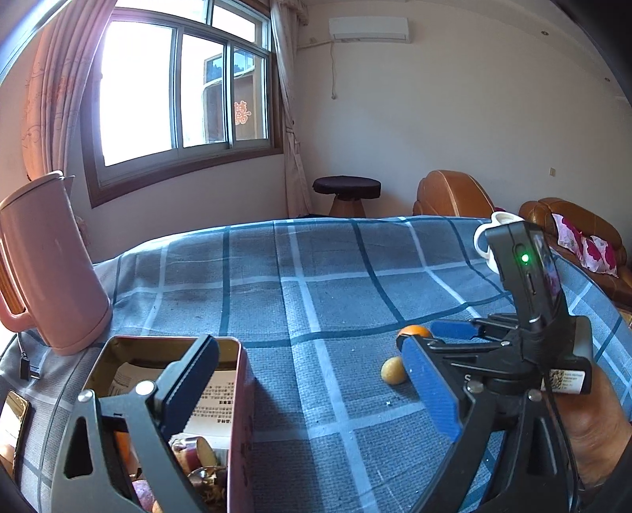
### What's the camera-distance offset of the spot at pixel (x=331, y=420) beyond the spot at pixel (x=445, y=395)? Roughly is fine.
10 cm

### Tell me how far into the scene the small yellowish fruit located at (x=392, y=370) sits, measured from the camera. Roughly is fine.
19 cm

### Length of the straight line joining the spot at pixel (x=345, y=269) and the small yellowish fruit located at (x=392, y=370)? Roughly is fine.
18 cm

### Is it the case that the spot at pixel (x=482, y=423) lies farther from the camera than the spot at pixel (x=187, y=103)?
no

### Measure how far the spot at pixel (x=208, y=195) and the spot at pixel (x=187, y=103) are from each other. Roughly is fine.
65 cm

### The spot at pixel (x=345, y=269) closer than the spot at pixel (x=441, y=302)?
no

### Estimate the distance that separates the spot at pixel (x=441, y=302) and the spot at pixel (x=445, y=395). Roughly is fine.
26 cm

